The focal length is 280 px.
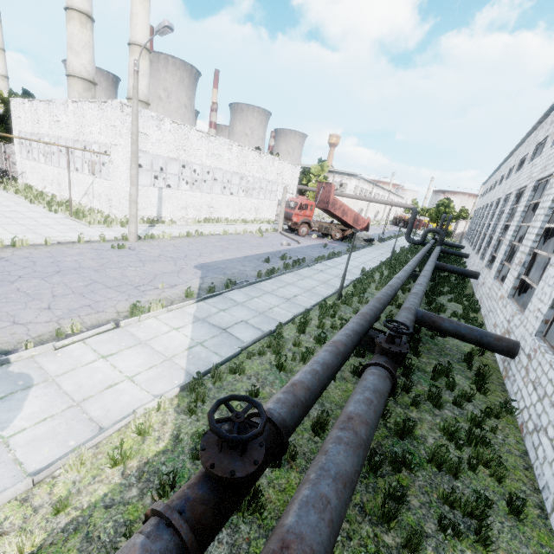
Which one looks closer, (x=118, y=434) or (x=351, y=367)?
(x=118, y=434)

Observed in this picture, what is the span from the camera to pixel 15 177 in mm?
29047

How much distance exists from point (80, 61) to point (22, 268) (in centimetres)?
3376

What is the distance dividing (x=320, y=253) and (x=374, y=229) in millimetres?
36694

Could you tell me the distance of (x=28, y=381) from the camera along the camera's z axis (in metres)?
5.40

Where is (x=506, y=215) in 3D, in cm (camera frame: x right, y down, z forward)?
(1482, -393, 1786)

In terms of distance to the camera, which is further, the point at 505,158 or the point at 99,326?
the point at 505,158

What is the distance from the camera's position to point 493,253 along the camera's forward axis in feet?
60.3

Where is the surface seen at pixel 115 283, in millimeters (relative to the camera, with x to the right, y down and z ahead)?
(-6006, 242, 10305)

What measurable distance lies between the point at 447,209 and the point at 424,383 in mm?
69233

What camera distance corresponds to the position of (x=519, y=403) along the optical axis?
7055mm

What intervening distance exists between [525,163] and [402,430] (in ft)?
68.0

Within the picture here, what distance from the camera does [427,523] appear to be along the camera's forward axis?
421 centimetres

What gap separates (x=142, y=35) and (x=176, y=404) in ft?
154

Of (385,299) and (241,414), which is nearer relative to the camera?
(241,414)

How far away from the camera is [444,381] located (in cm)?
798

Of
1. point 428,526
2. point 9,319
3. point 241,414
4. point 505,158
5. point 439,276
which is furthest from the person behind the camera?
point 505,158

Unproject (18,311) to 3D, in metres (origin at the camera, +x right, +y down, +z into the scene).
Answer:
(-7.04, 0.93, 7.55)

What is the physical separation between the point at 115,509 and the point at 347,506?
3.03 meters

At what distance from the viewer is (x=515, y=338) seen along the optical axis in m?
8.91

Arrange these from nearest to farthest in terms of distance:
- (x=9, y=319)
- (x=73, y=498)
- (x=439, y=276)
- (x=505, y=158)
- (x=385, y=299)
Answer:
(x=73, y=498), (x=9, y=319), (x=385, y=299), (x=439, y=276), (x=505, y=158)

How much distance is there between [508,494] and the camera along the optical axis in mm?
4906

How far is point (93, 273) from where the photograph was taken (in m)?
10.8
